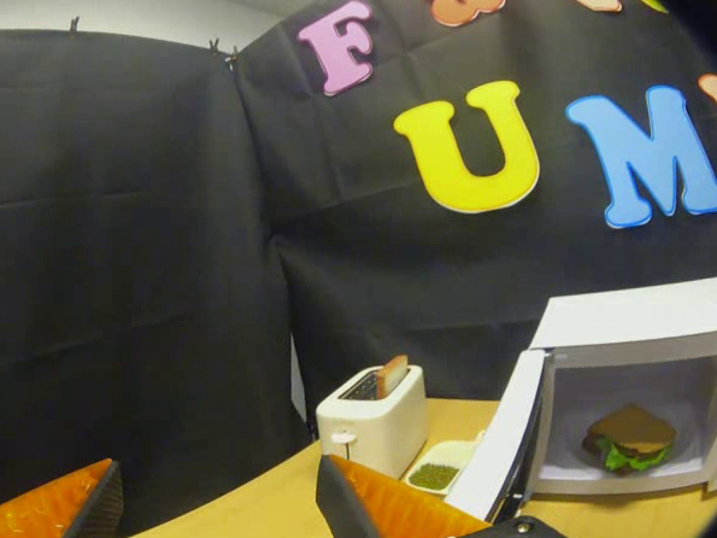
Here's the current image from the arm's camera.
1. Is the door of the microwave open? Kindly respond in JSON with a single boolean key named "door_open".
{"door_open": true}
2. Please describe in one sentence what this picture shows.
The picture shows two orange-padded gripper fingers in front of a light wooden surface holding a white toaster with bread in it, a dish of small green items, and an open white microwave containing a sandwich, with colourful letters on a black cloth backdrop.
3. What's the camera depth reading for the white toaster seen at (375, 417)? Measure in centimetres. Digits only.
50.3
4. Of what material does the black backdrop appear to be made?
Black fabric
